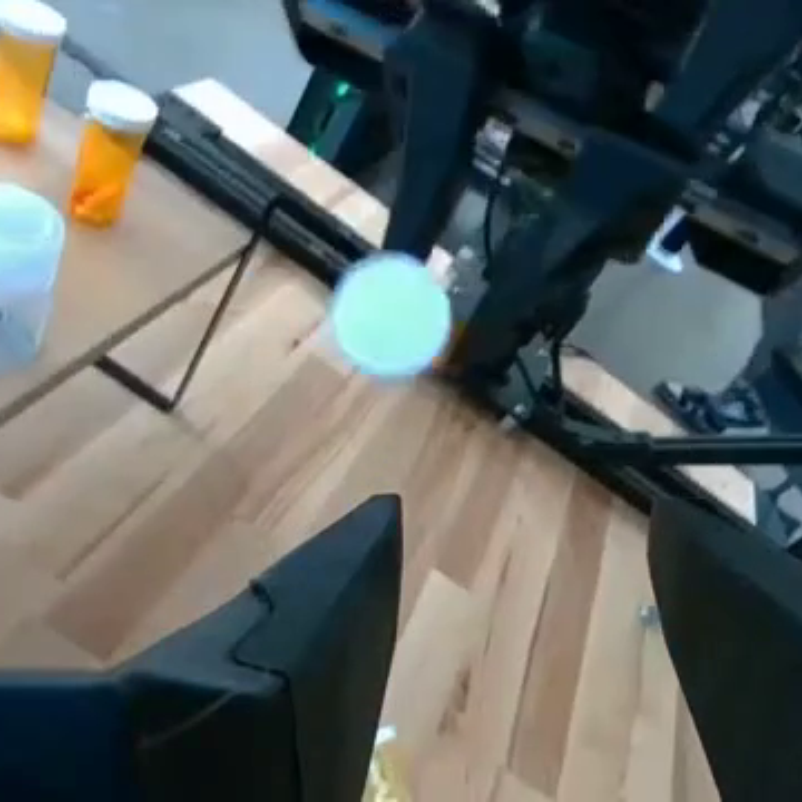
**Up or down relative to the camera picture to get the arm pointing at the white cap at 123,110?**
Up

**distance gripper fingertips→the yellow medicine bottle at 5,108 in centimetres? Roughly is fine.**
About 35 cm

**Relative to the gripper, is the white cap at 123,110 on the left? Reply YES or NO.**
YES

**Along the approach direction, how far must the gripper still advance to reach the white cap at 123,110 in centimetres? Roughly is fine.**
About 23 cm

